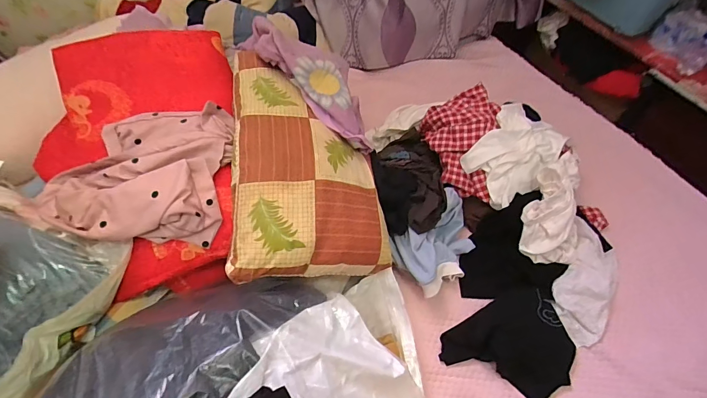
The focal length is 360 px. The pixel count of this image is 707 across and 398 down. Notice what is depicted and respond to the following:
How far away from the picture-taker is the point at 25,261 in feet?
2.097

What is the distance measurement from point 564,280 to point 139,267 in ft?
2.927

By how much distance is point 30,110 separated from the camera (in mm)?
979

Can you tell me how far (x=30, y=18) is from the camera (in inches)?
45.30

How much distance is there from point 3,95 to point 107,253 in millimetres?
642

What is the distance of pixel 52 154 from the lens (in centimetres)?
87.9

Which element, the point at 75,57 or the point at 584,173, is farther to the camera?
the point at 584,173

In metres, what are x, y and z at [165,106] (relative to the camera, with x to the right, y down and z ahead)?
(-0.443, -0.217, 0.856)

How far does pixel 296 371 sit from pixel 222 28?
3.456ft

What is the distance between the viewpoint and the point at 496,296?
832 mm

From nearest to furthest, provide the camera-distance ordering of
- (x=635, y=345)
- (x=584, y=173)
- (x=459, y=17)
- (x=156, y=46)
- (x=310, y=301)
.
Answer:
(x=310, y=301) < (x=635, y=345) < (x=156, y=46) < (x=459, y=17) < (x=584, y=173)

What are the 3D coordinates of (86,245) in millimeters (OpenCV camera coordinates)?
(-508, 88, 692)

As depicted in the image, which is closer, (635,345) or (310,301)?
(310,301)

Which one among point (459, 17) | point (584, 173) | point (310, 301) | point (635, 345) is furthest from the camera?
point (584, 173)

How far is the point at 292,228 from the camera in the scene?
669 millimetres

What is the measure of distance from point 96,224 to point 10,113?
57.7 cm

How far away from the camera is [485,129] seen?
918mm

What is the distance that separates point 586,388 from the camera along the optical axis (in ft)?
2.418

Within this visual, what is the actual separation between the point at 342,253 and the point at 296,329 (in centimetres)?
16.4

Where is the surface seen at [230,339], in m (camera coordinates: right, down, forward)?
(-0.193, 0.219, 0.570)

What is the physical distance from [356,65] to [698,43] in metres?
1.104

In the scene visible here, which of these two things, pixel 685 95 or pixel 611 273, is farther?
pixel 685 95

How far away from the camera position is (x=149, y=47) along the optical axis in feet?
2.923
